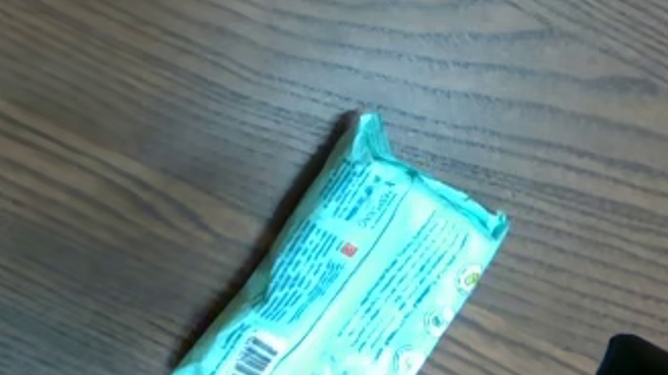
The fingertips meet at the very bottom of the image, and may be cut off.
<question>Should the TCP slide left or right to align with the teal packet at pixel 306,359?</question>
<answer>Easy: right.</answer>
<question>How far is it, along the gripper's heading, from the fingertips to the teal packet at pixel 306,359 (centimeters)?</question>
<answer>Close to 11 centimeters.</answer>
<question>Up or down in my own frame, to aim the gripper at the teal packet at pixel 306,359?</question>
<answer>It's down in the gripper's frame.</answer>
